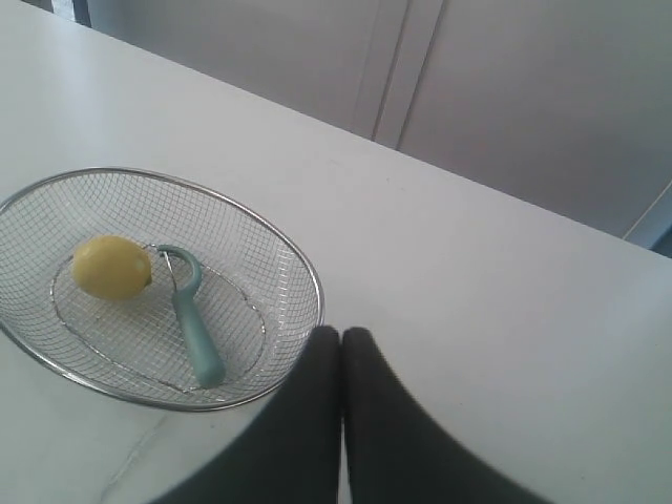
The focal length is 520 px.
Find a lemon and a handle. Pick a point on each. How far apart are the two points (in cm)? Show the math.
Lemon: at (110, 267), depth ≈ 45.3 cm
Handle: at (206, 361), depth ≈ 43.4 cm
Difference in the image plane ≈ 11.7 cm
Depth difference = 45.3 - 43.4 = 1.9 cm
Straight-line distance = sqrt(difference in the image plane^2 + depth difference^2) = sqrt(11.7^2 + 1.9^2) = 11.9 cm
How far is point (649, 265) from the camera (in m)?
0.66
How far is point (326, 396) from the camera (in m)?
0.09
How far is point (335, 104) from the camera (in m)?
1.24
